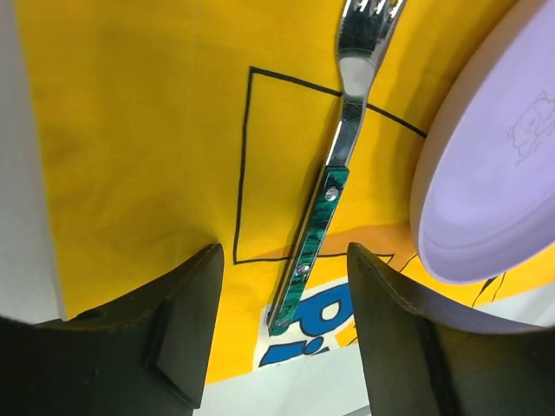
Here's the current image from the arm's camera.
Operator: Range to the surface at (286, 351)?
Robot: ~23.0 cm.
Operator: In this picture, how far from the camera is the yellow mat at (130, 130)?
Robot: ~10.5 cm.
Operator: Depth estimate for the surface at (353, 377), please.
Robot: ~31.8 cm.
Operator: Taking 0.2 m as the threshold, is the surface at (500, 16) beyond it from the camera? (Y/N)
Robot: N.
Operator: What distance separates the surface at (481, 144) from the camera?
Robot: ~18.1 cm.
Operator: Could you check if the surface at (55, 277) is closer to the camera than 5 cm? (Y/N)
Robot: N.
